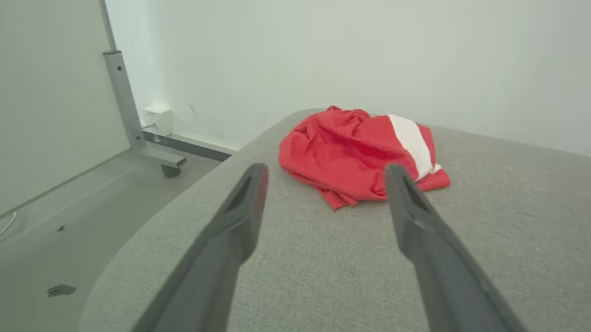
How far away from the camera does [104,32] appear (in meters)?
0.800

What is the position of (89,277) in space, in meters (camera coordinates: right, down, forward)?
(-0.437, 0.238, 0.630)

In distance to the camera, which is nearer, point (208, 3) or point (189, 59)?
point (208, 3)

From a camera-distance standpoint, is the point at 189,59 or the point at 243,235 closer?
the point at 243,235

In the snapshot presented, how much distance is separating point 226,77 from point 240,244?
2.753 feet

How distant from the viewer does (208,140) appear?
98.5 cm

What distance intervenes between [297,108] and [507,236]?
61.7cm

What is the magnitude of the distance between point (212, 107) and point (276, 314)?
79.4cm

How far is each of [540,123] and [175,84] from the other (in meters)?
0.996

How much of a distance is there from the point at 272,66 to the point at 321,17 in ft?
0.593

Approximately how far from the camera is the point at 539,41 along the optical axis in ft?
1.714

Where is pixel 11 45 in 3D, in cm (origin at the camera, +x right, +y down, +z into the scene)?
(-62.7, -26.5, 64.1)

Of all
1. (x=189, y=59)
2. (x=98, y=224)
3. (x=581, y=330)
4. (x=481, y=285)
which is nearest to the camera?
(x=481, y=285)

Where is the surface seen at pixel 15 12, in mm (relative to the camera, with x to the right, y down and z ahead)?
(-612, -335, 629)

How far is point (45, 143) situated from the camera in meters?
0.748

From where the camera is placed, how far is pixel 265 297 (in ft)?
0.767

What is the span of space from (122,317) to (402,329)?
21.2 cm

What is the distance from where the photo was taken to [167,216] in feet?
1.069

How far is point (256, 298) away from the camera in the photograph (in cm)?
23.4

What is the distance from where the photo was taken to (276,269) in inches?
9.99

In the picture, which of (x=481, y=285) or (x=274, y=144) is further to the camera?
(x=274, y=144)

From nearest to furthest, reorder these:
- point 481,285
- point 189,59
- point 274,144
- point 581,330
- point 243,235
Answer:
point 481,285 → point 243,235 → point 581,330 → point 274,144 → point 189,59

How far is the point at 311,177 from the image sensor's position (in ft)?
1.057
